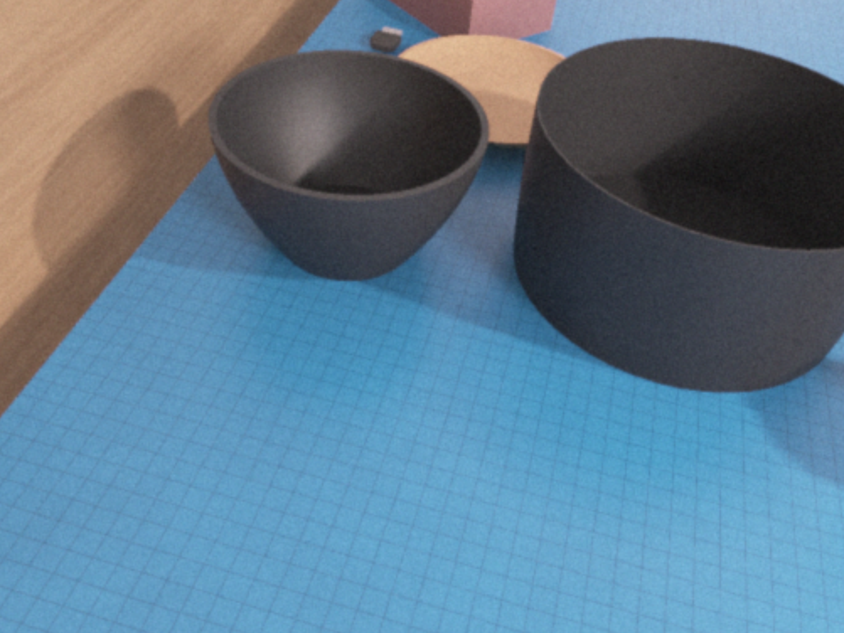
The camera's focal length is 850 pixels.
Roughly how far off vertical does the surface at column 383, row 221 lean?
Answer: about 13 deg
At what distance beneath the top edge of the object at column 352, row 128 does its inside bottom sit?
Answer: about 2.7 inches
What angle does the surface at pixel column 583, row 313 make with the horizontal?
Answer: about 87 deg
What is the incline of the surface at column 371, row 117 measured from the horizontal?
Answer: about 68 deg
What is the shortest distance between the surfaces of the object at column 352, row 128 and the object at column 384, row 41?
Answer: about 6.1 inches
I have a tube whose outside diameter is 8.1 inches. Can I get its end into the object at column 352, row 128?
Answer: nope
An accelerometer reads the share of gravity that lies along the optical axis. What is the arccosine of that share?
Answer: about 46 deg
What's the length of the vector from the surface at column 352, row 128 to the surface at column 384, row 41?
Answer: about 6.6 inches
